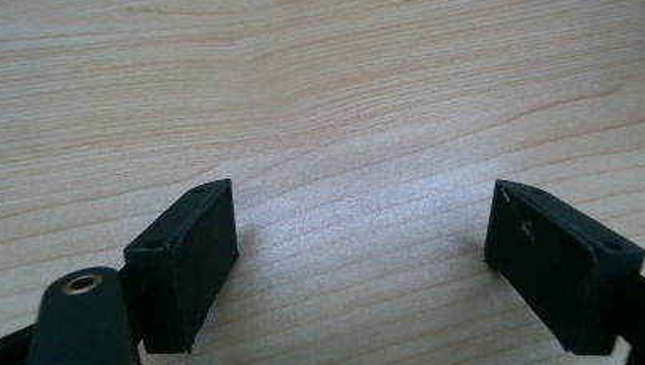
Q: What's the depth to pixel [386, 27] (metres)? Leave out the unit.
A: 0.152
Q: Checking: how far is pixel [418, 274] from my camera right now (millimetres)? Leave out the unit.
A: 101
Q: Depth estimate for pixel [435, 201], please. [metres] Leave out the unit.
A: 0.112
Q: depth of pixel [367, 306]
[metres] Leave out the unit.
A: 0.097
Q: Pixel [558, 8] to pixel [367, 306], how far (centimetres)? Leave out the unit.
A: 16.3
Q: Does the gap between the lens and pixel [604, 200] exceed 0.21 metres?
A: no
